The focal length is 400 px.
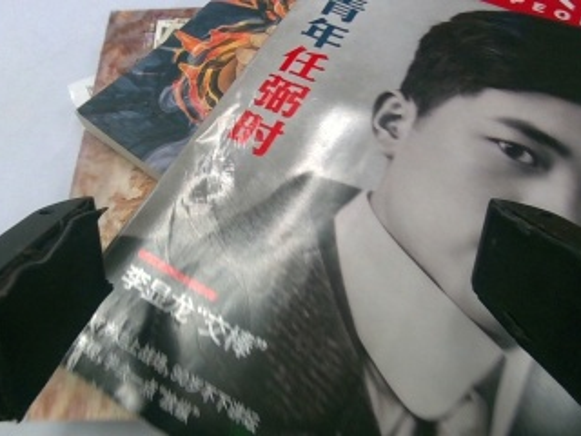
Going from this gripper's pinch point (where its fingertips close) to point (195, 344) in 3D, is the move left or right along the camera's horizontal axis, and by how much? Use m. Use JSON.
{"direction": "left", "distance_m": 0.032}

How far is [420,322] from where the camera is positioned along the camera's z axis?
11.2cm

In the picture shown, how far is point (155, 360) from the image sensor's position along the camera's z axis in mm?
119

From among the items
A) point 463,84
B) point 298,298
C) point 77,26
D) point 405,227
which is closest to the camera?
point 298,298

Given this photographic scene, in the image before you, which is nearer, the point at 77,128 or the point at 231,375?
the point at 231,375

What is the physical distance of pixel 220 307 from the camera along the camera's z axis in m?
0.125

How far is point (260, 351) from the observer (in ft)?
0.396

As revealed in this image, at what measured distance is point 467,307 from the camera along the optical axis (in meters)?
0.114

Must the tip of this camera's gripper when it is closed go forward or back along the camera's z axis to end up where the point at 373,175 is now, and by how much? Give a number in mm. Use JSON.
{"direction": "forward", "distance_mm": 34}

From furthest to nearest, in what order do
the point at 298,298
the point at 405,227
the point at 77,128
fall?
the point at 77,128, the point at 405,227, the point at 298,298

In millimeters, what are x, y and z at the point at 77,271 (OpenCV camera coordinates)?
(-43, 11, 76)

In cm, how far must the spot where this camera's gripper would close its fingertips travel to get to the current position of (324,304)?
2.4

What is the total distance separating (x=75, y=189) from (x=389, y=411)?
0.137 meters

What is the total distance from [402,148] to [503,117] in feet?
0.142

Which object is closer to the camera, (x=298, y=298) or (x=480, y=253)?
(x=480, y=253)

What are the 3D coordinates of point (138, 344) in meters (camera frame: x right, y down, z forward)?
(-0.048, 0.040, 0.120)

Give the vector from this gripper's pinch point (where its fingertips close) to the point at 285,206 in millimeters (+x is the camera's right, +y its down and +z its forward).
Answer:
(-4, -6, 23)

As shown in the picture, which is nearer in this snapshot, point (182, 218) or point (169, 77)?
point (182, 218)

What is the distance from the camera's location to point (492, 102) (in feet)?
0.530

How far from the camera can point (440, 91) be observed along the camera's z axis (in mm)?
163

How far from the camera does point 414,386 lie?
105mm

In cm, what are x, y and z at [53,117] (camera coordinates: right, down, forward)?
(-12.3, -5.2, 19.5)

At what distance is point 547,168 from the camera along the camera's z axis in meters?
0.150

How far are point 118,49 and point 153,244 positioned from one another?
110mm

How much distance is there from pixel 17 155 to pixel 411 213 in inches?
7.29

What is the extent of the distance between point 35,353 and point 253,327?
2.65 inches

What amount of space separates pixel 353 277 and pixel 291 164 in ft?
0.165
